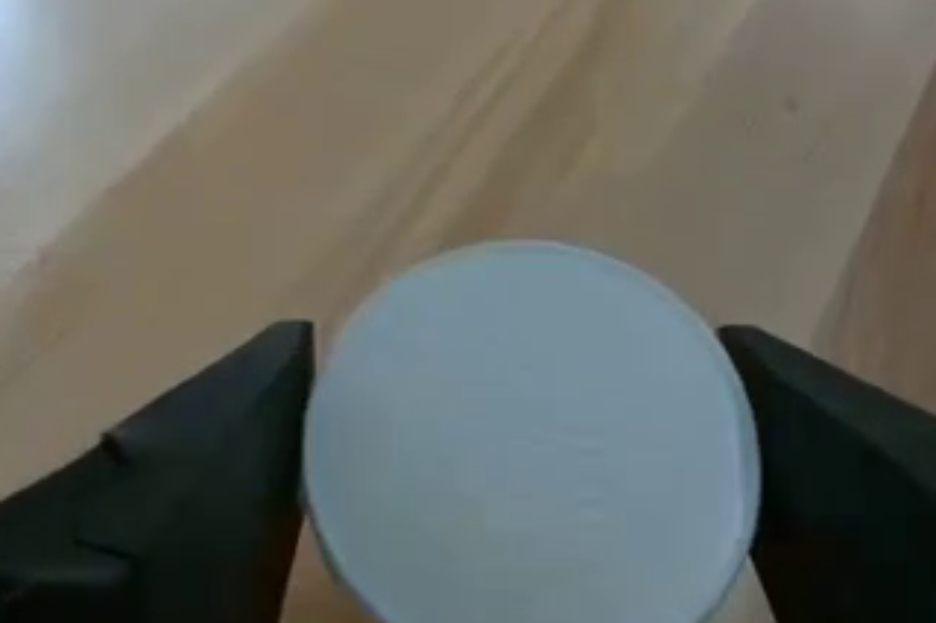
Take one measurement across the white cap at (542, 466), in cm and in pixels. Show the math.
Real size ≈ 4.3 cm
Endpoints: (305, 466), (756, 466)
Size in the image = 756 − 305 = 451 px
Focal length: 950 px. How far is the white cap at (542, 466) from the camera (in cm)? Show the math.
Depth = focal length × real size / size in the image = 950 × 4.3 / 451 = 9.1 cm
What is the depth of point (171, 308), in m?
0.195
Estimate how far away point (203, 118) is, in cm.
22.3
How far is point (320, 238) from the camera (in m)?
0.205
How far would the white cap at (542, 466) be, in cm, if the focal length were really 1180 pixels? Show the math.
Depth = focal length × real size / size in the image = 1180 × 4.3 / 451 = 11.3 cm
